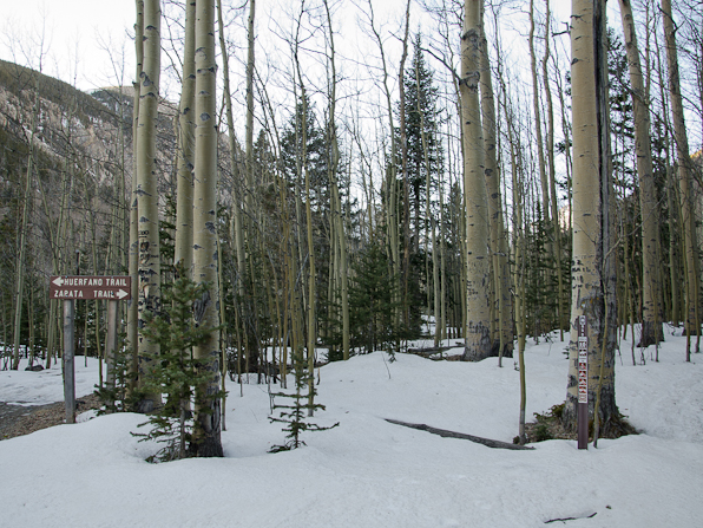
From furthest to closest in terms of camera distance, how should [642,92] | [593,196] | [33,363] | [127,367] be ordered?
[33,363]
[642,92]
[127,367]
[593,196]

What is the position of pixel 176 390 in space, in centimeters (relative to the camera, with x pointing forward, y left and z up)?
(309, 132, -95)

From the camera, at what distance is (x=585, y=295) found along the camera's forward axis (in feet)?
13.4

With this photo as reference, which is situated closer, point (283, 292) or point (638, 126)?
point (283, 292)

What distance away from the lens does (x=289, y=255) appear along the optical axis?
5.18 meters

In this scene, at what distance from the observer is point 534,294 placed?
450 inches

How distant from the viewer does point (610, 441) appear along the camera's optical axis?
3853 millimetres

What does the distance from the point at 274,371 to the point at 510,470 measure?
4.73 meters

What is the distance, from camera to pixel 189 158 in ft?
15.8

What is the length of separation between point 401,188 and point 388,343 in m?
11.2

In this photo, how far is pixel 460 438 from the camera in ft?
14.5

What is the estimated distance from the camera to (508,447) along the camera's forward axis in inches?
161

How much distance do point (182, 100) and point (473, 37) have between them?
18.1ft

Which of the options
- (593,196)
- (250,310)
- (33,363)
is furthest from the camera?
(33,363)

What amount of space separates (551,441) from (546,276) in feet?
45.6

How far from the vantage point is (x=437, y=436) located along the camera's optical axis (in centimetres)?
449

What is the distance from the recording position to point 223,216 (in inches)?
326

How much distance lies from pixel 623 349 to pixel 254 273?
7.75 m

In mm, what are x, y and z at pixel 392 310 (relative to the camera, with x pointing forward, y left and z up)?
(8822, -864, -982)

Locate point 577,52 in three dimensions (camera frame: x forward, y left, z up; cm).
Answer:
(429, -233, 218)

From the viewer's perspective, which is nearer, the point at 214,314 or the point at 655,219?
the point at 214,314

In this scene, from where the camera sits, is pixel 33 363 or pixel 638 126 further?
pixel 33 363

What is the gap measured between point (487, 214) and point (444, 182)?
1167 cm
